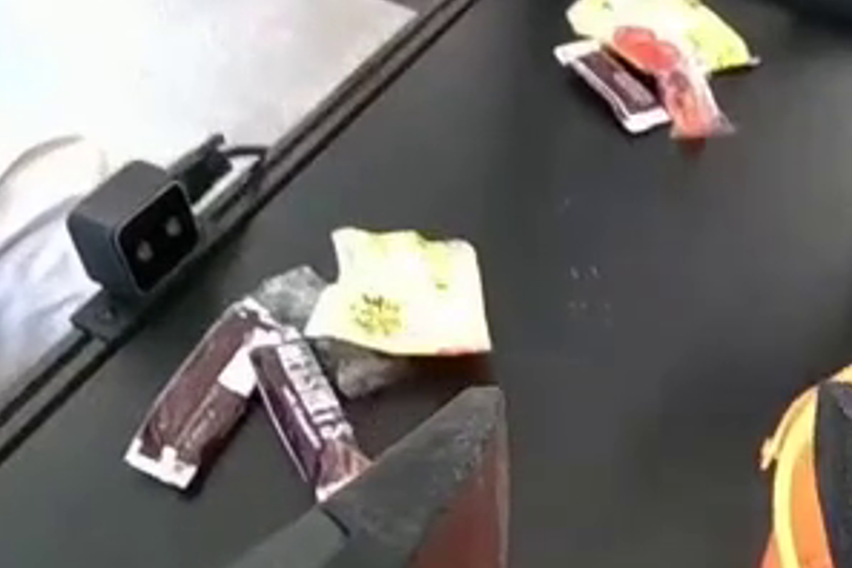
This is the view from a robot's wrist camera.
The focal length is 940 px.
> Camera-to-packet at (196, 414) range in cm? Digits only.
37.8
> How long is the packet at (196, 414) in cm? Digits only.
8.2
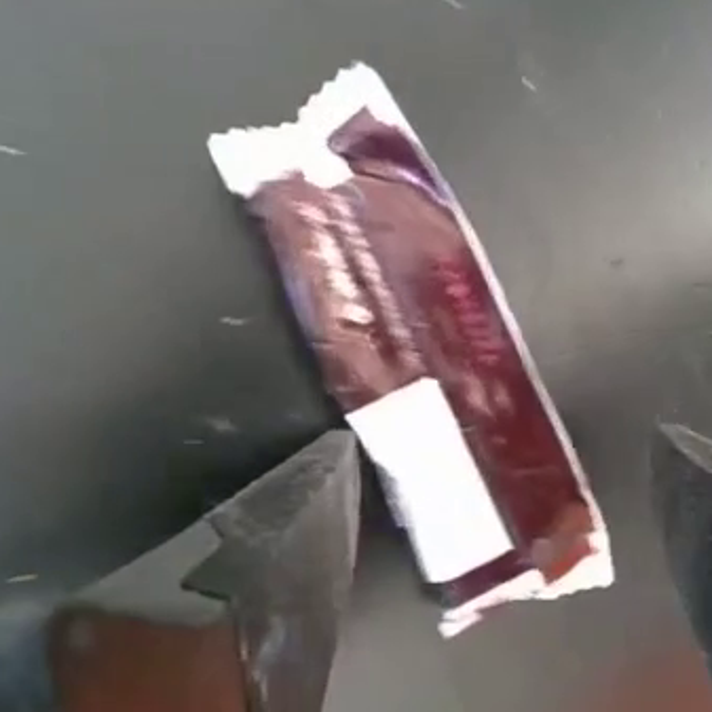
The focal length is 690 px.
> Camera-to-dark silvery-ended candy bar range in cm? Digits only.
11.0
> How long is the dark silvery-ended candy bar in cm? Digits only.
8.9
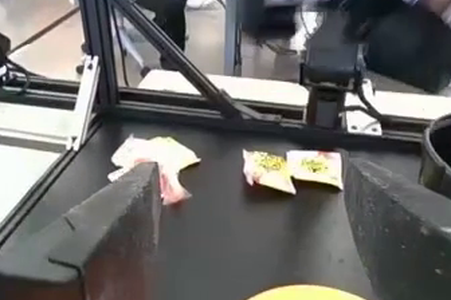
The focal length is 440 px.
> Camera-to-wrapper at (265, 166) range in cm? Digits only.
58.0
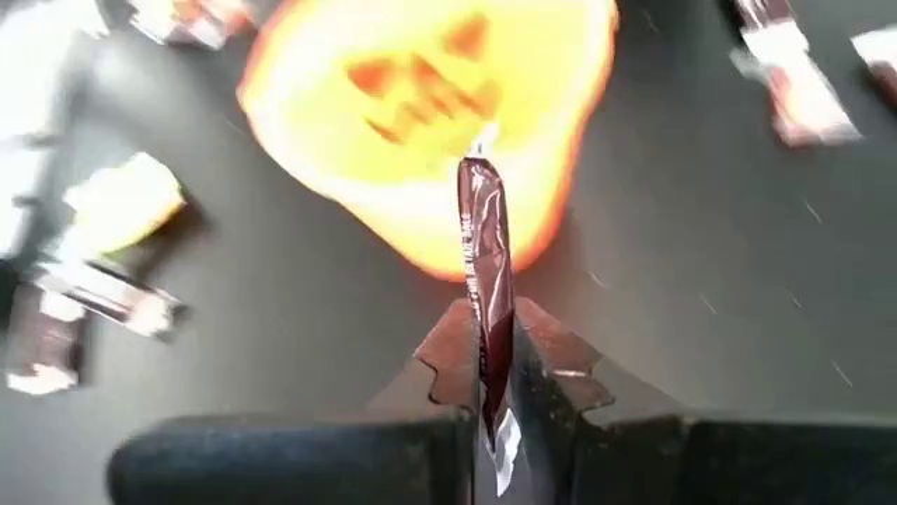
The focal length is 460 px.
> Camera-to-crinkly dark brown foil wrapper at (481, 188) range in cm? Digits only.
10.3
